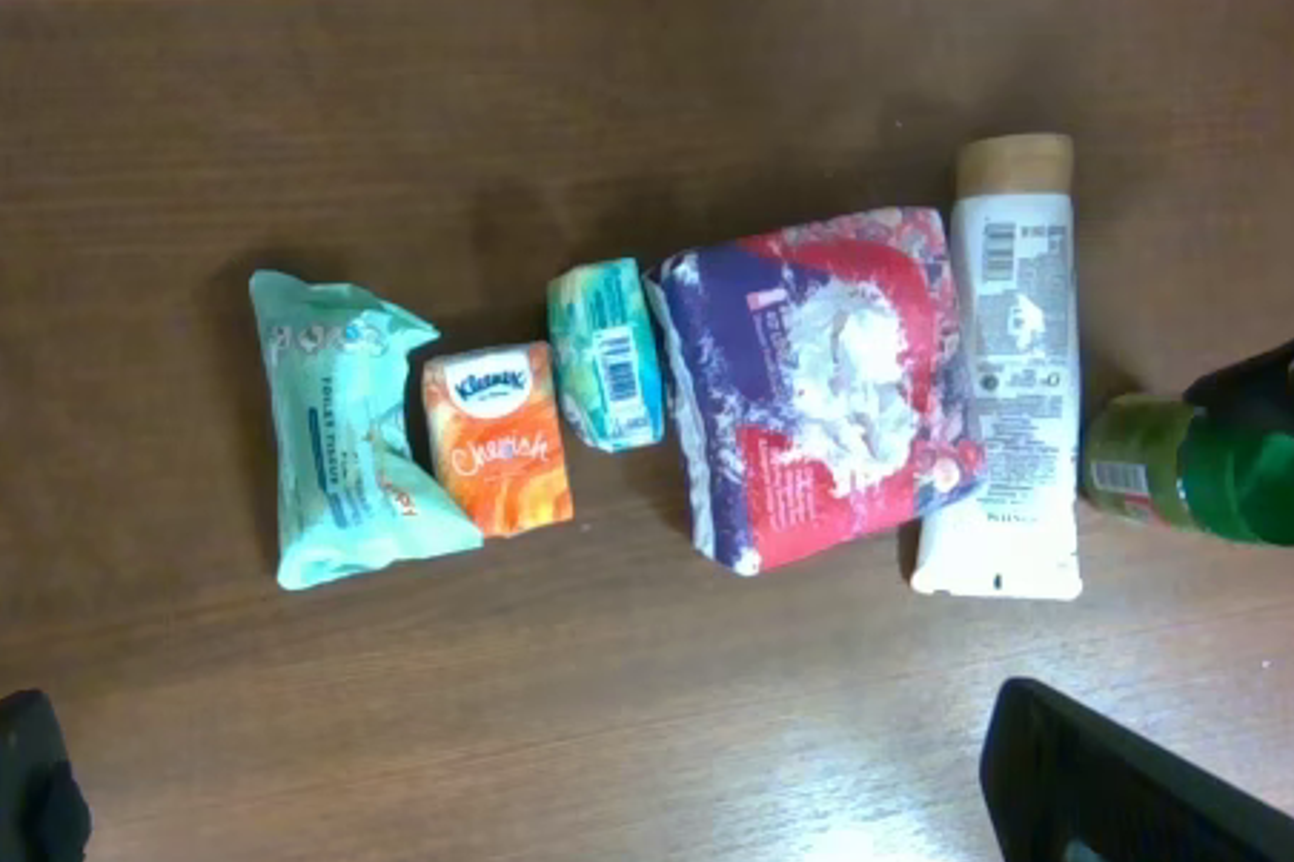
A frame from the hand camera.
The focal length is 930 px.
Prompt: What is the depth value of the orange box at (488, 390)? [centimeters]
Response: Around 38.3 centimeters

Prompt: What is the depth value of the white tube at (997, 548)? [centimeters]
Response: Around 43.4 centimeters

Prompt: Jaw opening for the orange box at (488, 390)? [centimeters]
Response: Around 5.2 centimeters

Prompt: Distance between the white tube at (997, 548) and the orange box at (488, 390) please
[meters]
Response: Around 0.253 meters

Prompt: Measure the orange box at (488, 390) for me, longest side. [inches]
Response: Around 3.0 inches

